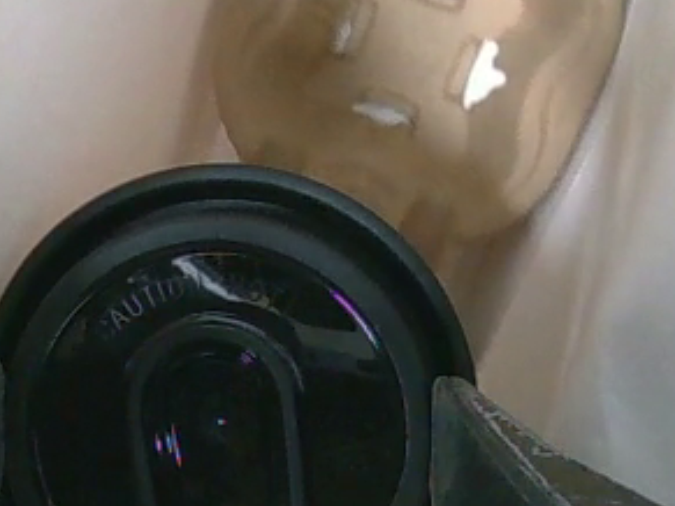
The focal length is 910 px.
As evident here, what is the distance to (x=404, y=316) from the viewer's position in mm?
150

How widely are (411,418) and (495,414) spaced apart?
0.074ft

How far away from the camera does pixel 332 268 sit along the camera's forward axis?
149 millimetres

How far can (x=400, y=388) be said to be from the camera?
14.8cm

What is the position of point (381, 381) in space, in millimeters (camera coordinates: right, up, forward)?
(7, -21, 148)

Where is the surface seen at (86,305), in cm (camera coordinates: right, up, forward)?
(-4.1, -0.9, 14.5)

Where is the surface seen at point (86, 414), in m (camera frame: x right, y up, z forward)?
(-0.040, -0.026, 0.143)

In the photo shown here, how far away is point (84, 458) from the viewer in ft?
0.465

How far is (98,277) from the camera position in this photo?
14.5 centimetres

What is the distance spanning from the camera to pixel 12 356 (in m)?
0.143

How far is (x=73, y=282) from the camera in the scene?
14.4 cm

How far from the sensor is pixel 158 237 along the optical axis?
14.6 centimetres

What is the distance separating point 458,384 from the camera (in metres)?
0.141
